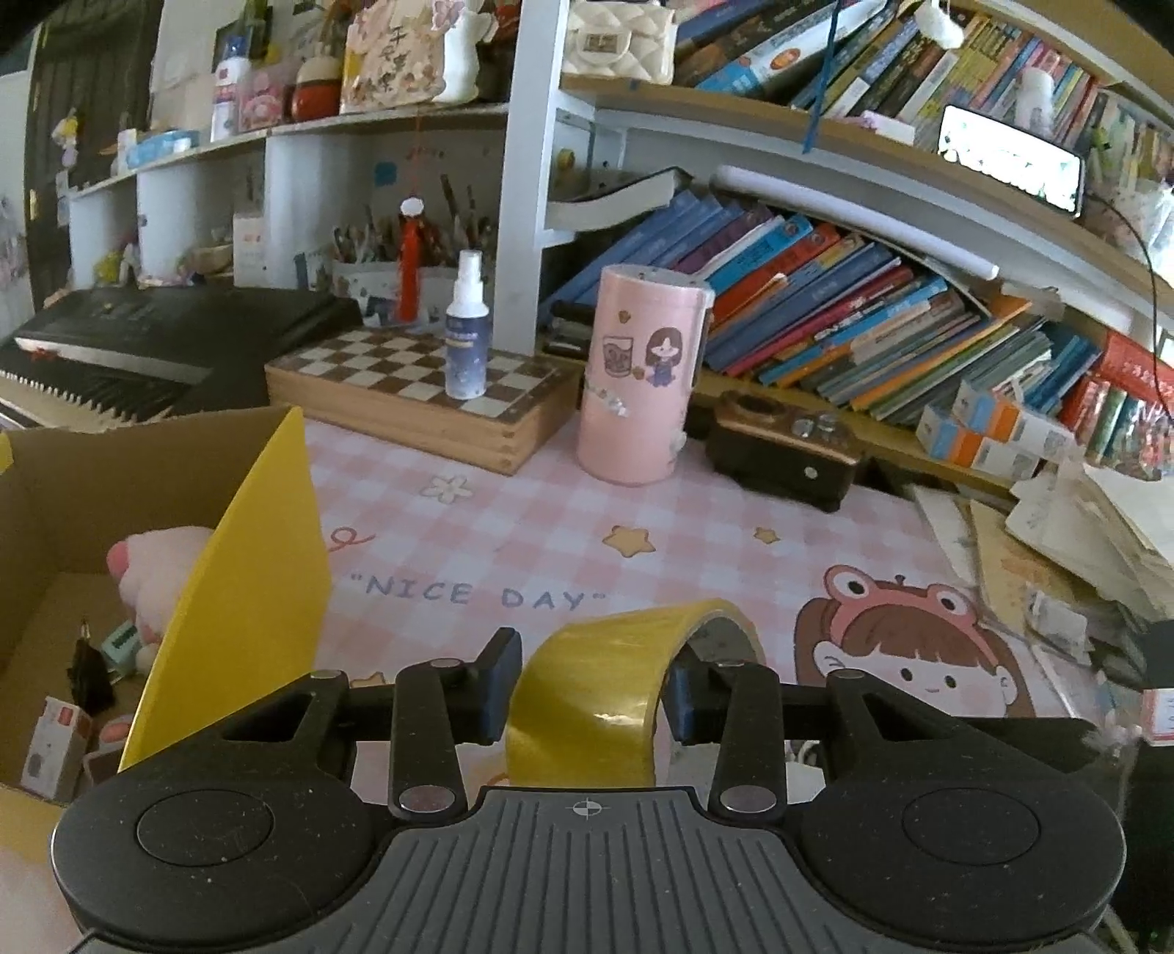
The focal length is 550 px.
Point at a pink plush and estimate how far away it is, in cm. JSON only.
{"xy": [158, 566], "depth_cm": 18.3}
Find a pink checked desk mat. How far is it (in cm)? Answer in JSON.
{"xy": [588, 529], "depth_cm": 38.1}
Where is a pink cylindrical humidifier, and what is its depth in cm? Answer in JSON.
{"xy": [643, 375], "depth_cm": 38.3}
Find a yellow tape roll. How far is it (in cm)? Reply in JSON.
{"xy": [602, 698], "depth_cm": 11.1}
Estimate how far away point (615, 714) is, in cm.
10.8
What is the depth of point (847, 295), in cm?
48.8
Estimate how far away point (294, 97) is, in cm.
46.8
